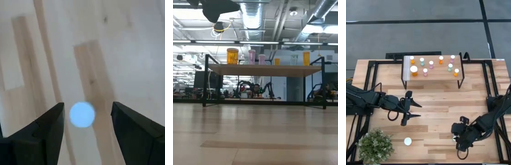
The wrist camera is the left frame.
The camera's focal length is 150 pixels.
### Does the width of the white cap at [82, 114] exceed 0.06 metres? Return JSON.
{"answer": false}

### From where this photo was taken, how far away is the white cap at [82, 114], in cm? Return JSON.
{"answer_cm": 15.6}

